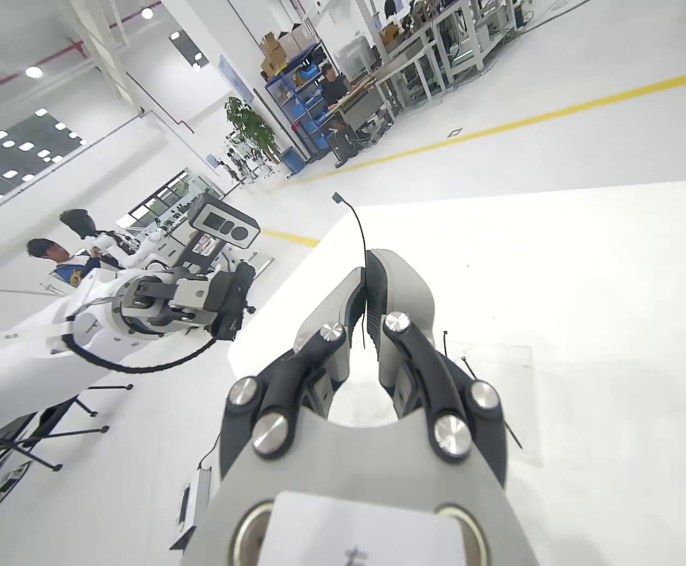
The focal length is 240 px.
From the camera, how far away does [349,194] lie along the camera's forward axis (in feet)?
9.612

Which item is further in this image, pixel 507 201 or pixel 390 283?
pixel 507 201

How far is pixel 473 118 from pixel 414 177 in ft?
2.874

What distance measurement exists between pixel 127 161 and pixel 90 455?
209.25 inches

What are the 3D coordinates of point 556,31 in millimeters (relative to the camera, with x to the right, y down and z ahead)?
(2077, -2515, 2569)

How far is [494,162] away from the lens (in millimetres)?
1771

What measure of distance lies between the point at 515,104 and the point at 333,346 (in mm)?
2833

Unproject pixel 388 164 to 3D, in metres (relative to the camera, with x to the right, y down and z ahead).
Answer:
(0.293, -1.194, 2.844)

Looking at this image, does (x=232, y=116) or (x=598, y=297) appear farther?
(x=232, y=116)

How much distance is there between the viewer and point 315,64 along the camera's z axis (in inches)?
156.64

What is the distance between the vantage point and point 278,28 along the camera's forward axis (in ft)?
13.447

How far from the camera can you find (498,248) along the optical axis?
0.388 metres

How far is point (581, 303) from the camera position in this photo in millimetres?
275

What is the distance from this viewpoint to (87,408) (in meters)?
2.603

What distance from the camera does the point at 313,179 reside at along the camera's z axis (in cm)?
422.9

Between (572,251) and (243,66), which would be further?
(243,66)

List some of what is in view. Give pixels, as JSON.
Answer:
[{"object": "zip tie", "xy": [359, 225]}]

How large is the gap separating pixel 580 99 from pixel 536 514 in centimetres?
244.6
